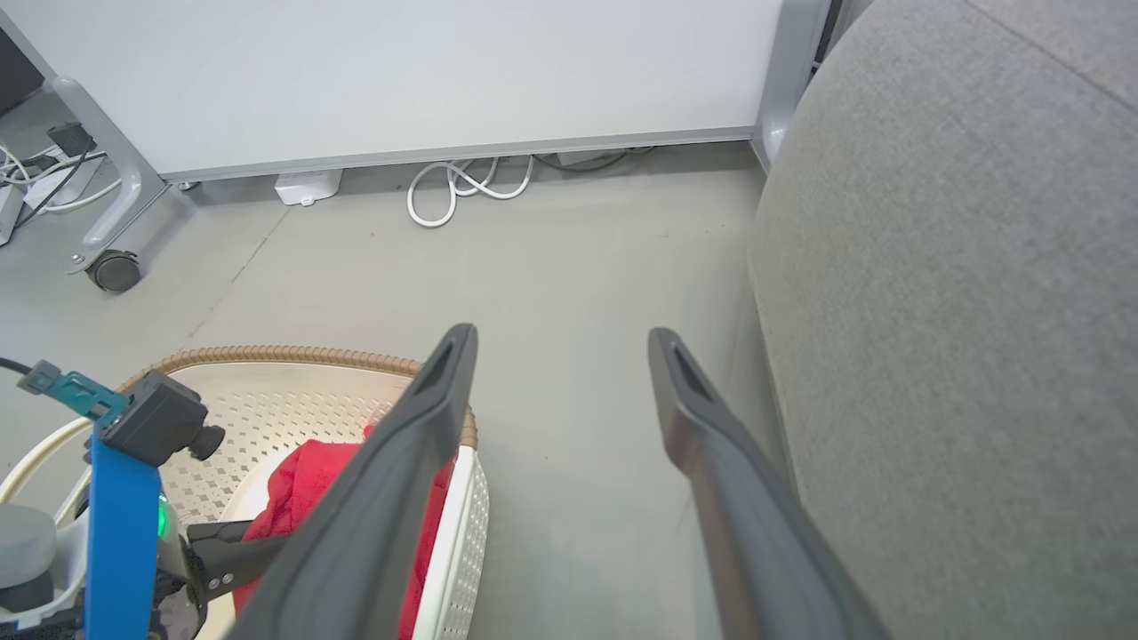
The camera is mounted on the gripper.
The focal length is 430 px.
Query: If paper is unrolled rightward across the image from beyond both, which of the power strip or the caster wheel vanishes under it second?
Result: The power strip.
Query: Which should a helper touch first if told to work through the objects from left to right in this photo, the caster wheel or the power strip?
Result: The caster wheel.
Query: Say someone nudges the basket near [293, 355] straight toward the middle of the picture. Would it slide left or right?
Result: Right.
